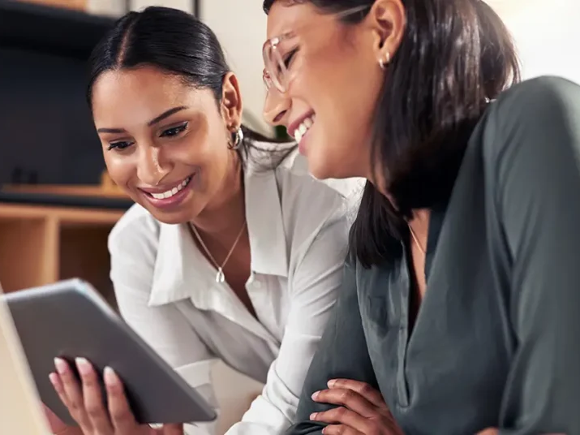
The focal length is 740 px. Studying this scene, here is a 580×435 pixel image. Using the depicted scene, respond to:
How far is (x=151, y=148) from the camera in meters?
1.08

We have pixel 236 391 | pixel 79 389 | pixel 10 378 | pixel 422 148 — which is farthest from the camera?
pixel 236 391

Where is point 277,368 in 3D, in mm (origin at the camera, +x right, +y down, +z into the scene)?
(-20, 224, 1105)

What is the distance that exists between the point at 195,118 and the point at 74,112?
101 cm

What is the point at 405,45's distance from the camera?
0.80 metres

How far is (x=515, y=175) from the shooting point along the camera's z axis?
70 cm

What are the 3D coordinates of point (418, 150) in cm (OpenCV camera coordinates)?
(13, -7, 77)

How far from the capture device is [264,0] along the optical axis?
37.2 inches

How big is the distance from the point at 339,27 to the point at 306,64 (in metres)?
0.05

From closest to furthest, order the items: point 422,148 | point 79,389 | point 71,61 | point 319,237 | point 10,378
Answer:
point 10,378 < point 422,148 < point 79,389 < point 319,237 < point 71,61

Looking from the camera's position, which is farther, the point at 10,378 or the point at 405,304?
the point at 405,304

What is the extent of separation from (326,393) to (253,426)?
0.49 ft

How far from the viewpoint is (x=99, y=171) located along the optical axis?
1993mm

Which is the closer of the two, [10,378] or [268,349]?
[10,378]

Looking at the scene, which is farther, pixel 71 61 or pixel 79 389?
pixel 71 61

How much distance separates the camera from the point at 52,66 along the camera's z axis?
197 cm

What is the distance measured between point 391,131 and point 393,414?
1.13ft

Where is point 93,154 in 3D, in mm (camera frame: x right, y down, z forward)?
(-535, -172, 1994)

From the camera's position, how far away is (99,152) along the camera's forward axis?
1999 millimetres

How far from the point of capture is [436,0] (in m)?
0.81

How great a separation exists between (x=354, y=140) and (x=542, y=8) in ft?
2.46

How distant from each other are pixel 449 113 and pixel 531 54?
0.72m

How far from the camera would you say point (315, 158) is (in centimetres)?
86
